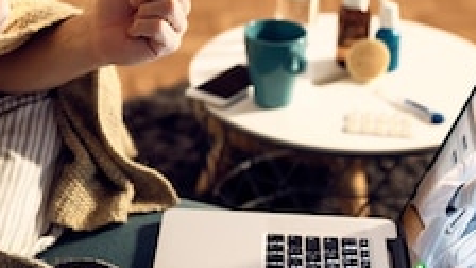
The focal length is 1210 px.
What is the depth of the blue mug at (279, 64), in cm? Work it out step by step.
Opposite edges: (275, 18), (275, 109)
Physical size parallel to the image plane ≈ 14.0 cm
Apparent size = 109 - 18 = 91 px
Depth = focal length * physical size / apparent size = 1210 * 14.0 / 91 = 186.2 cm
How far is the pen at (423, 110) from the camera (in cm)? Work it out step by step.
Opposite edges: (402, 101), (444, 122)
Physical size parallel to the image plane ≈ 7.1 cm
Apparent size = sqrt((444 - 402)^2 + (122 - 101)^2) = 47 px
Depth = focal length * physical size / apparent size = 1210 * 7.1 / 47 = 182.8 cm
